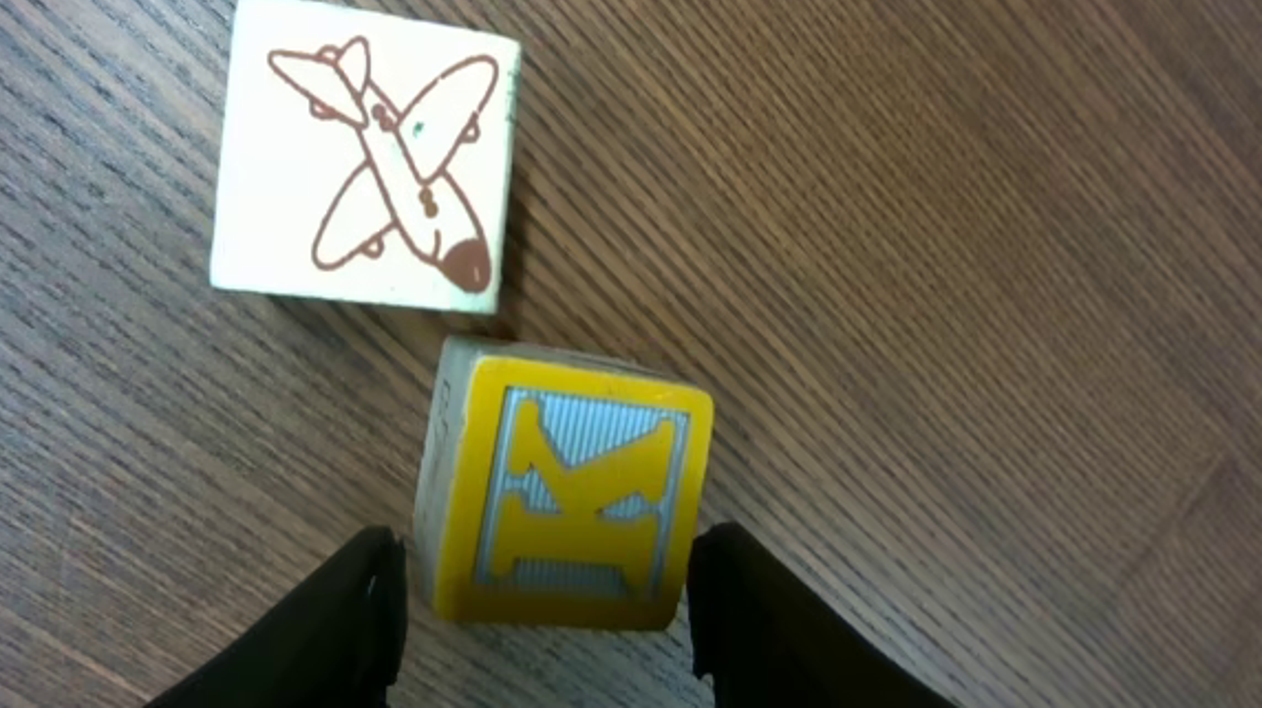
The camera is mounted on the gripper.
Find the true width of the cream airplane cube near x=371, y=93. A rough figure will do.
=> Around 3 centimetres across.
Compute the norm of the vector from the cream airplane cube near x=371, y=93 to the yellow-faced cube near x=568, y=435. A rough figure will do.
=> The distance is about 4 centimetres.
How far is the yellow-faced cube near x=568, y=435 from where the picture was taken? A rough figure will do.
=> Approximately 8 centimetres.
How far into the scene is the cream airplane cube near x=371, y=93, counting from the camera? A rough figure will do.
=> Around 7 centimetres.
